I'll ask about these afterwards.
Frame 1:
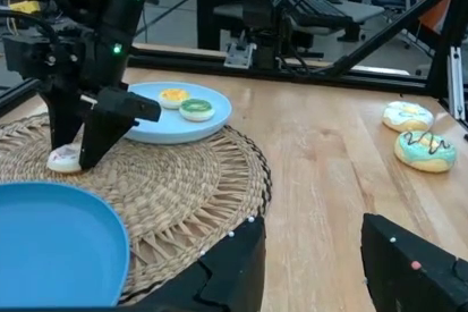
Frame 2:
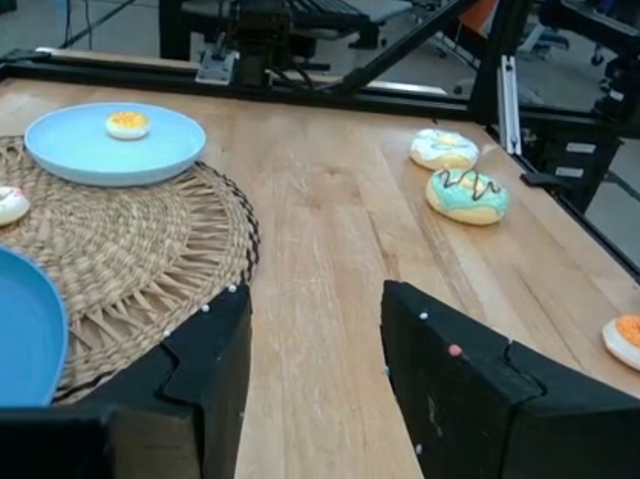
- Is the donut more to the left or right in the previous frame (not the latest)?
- left
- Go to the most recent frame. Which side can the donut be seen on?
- right
